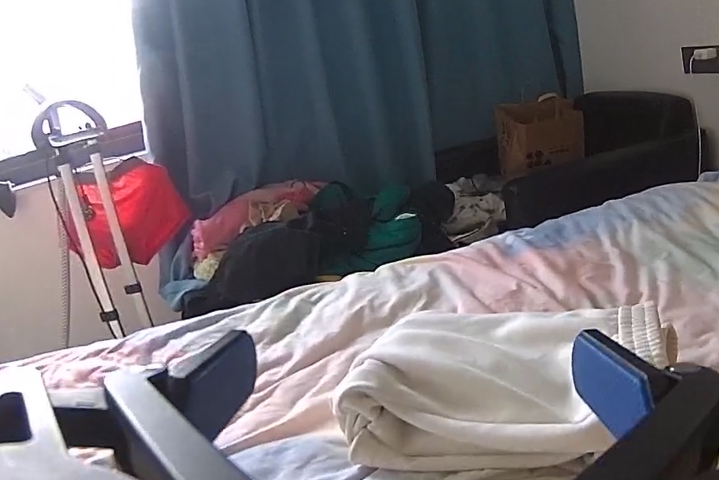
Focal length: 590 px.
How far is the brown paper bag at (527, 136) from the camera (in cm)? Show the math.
Actual size: about 30.1 cm
Edges: (497, 143), (583, 125)
Apparent size = sqrt((583 - 497)^2 + (143 - 125)^2) = 88 px
Depth = focal length * actual size / apparent size = 590 * 30.1 / 88 = 201.8 cm
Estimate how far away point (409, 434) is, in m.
0.529
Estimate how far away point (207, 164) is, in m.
1.778
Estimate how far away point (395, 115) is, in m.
1.978
